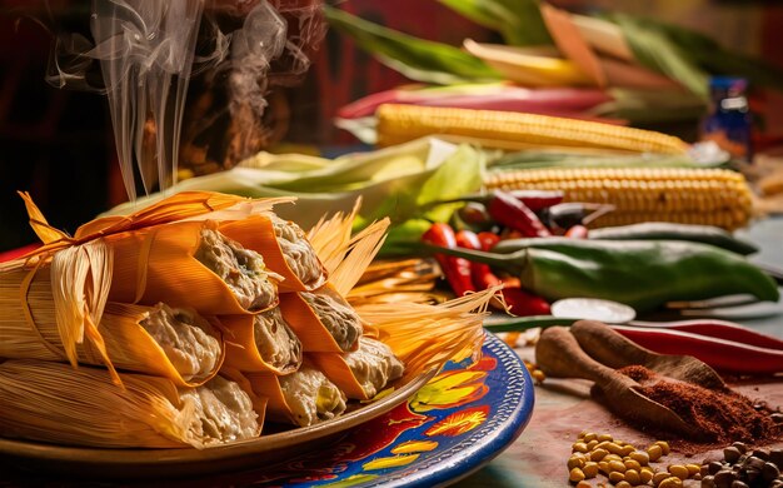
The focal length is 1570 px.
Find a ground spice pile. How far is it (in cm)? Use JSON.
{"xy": [709, 408], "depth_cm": 50.0}
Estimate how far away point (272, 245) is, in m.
0.443
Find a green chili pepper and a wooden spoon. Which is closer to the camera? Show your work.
Green chili pepper: at (628, 270), depth ≈ 66.7 cm
Wooden spoon: at (607, 381), depth ≈ 52.6 cm
Comparison: 52.6 < 66.7
Answer: wooden spoon
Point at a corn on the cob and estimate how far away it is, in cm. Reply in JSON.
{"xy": [517, 129], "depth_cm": 97.8}
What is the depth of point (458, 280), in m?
0.676
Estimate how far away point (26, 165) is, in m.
1.191
